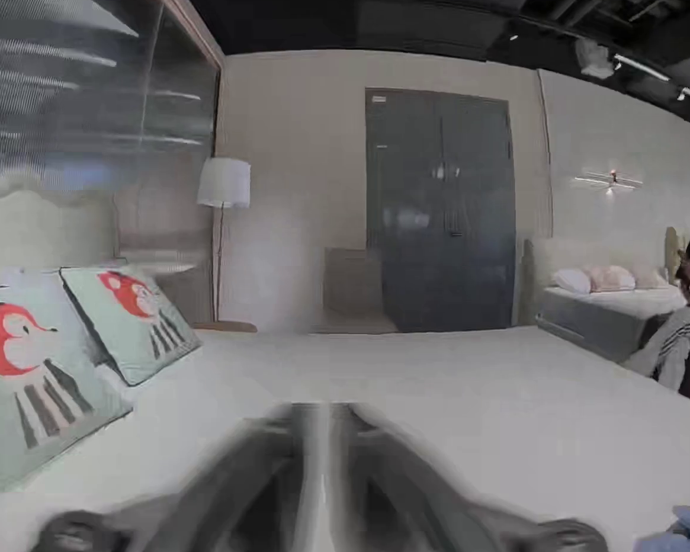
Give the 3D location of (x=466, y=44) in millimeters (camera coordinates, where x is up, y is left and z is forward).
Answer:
(2178, -1180, 2570)

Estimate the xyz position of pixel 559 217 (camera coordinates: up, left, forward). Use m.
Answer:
(0.574, -2.191, 2.952)

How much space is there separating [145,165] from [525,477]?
7.186ft

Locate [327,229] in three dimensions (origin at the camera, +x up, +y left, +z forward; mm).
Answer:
(404, 153, 2897)

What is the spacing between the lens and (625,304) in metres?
1.797

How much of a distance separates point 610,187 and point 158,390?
14.156ft

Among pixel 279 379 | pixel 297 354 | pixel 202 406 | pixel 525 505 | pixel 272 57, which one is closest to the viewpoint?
pixel 525 505

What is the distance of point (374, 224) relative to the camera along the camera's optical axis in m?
2.921

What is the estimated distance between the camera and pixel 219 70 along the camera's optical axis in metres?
2.698

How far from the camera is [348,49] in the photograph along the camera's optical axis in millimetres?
2755

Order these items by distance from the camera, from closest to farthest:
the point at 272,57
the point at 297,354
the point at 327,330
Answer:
the point at 297,354 → the point at 327,330 → the point at 272,57

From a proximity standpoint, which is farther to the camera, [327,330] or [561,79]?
[561,79]

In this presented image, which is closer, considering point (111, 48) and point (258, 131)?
point (111, 48)

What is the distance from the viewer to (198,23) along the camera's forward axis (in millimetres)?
2008

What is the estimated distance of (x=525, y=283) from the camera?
9.744 ft

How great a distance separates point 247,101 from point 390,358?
2740mm

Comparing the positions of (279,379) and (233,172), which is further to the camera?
(233,172)

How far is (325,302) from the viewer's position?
83.95 inches

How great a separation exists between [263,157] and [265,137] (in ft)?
0.653

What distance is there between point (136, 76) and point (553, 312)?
348.6 centimetres

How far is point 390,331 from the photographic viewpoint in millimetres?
1783

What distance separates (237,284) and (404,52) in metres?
2.734

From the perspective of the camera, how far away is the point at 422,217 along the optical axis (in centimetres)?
294.1
